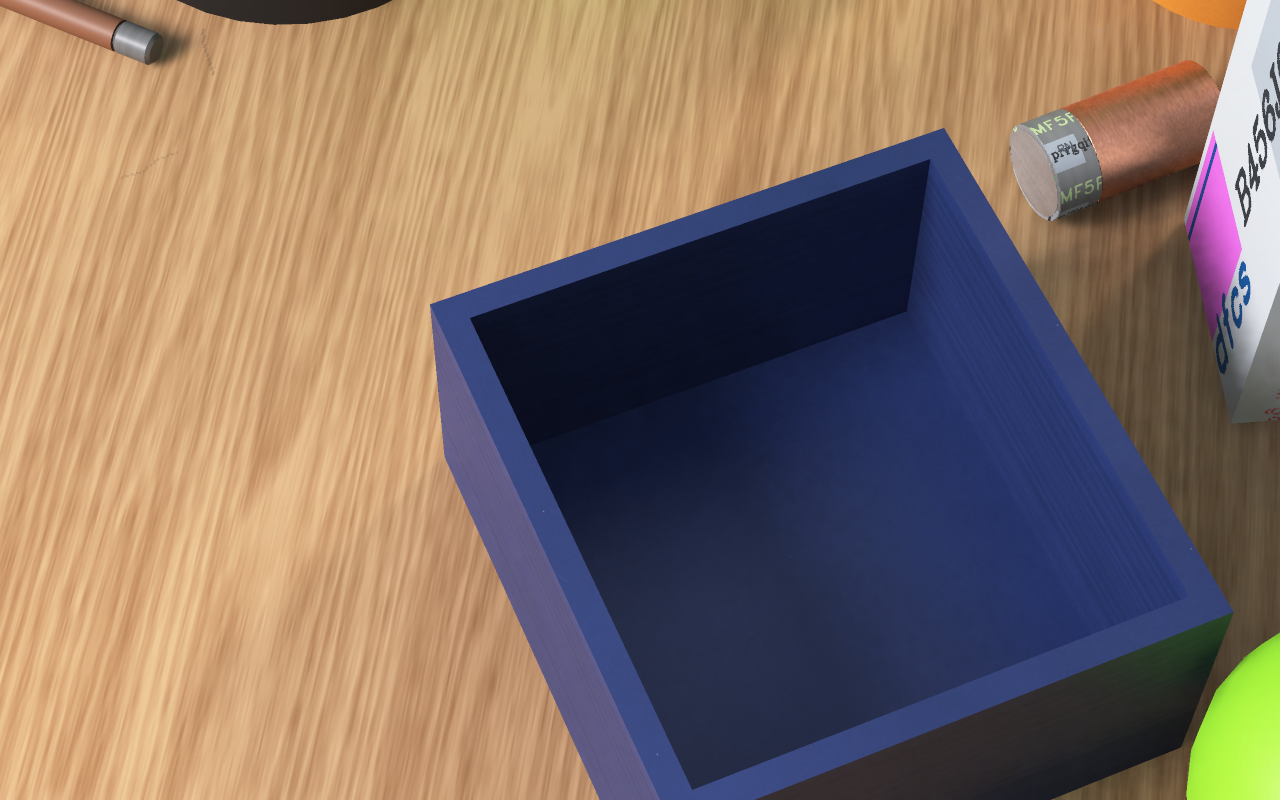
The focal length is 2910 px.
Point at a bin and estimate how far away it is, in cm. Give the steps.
Position in the image: (823, 504)
Endpoints: (526, 637), (1109, 404)
Apparent span = sqrt((1109 - 526)^2 + (637 - 404)^2) = 628 px
Actual span ≈ 14.3 cm
Distance from the camera = focal length * actual span / apparent span = 2910 * 14.3 / 628 = 66.3 cm
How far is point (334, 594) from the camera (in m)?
0.69
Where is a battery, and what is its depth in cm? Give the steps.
Position in the image: (1114, 140)
Endpoints: (1101, 92), (1138, 186)
Apparent span = sqrt((1138 - 1101)^2 + (186 - 92)^2) = 101 px
Actual span ≈ 2.6 cm
Distance from the camera = focal length * actual span / apparent span = 2910 * 2.6 / 101 = 74.9 cm
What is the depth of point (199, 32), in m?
0.78
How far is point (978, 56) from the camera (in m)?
0.77
